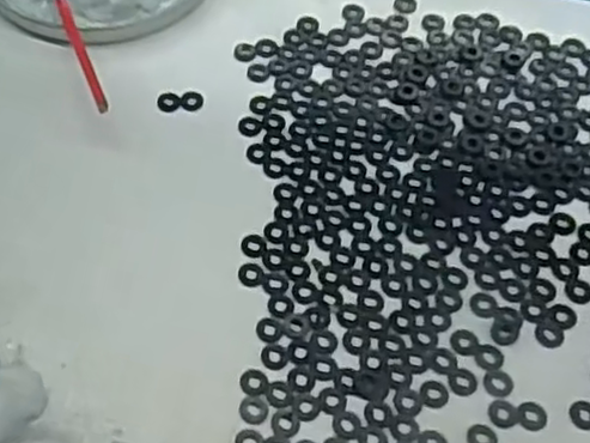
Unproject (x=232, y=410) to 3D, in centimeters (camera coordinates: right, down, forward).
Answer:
(-2.3, 7.0, 30.3)

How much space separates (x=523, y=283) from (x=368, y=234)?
0.207 feet

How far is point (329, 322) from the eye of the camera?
0.326 m

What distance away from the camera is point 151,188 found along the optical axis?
1.151 feet

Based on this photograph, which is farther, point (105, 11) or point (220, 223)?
point (105, 11)

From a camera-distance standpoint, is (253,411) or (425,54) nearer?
(253,411)

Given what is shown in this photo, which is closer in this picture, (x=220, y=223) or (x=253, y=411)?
(x=253, y=411)

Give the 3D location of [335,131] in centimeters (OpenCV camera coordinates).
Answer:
(1.7, -4.0, 37.6)

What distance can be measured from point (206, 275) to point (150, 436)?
6.9cm

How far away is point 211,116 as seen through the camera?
372mm

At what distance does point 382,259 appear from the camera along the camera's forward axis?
344 millimetres

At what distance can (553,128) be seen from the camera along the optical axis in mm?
387

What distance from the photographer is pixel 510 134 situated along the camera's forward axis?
383mm

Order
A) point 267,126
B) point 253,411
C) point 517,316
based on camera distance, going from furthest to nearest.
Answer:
point 267,126, point 517,316, point 253,411

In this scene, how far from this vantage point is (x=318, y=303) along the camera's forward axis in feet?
1.084

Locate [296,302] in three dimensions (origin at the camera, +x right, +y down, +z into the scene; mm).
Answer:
(0, 32, 329)

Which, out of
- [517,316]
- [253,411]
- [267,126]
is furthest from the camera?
[267,126]

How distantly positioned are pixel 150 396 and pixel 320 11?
211mm

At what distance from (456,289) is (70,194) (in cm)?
16.5

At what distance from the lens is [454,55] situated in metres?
0.403

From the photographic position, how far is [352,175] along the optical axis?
36.4 cm

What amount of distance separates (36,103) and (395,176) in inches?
6.48
